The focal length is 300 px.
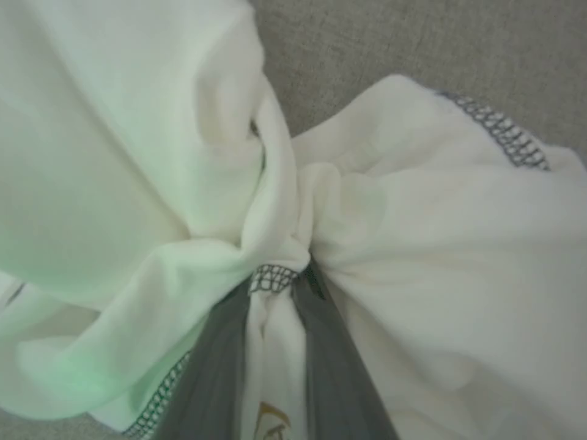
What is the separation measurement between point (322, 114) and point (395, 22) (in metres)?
0.044

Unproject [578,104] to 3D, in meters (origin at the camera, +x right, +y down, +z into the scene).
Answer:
(0.110, -0.045, 0.113)

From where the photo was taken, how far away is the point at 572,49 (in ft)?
0.372

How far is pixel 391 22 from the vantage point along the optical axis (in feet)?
0.345

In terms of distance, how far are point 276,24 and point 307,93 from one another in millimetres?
26

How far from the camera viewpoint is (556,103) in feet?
0.368

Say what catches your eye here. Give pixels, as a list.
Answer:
- garment (447, 245)

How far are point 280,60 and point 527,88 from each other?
0.093 m

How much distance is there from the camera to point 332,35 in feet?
0.339

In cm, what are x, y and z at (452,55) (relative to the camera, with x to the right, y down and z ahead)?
(5.7, -6.0, 10.8)

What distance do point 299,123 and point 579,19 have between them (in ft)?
0.403

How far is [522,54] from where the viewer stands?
111mm

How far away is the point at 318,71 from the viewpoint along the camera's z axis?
0.338 ft

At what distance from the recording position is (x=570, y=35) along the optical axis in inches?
4.46

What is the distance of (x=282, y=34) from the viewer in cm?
10.2
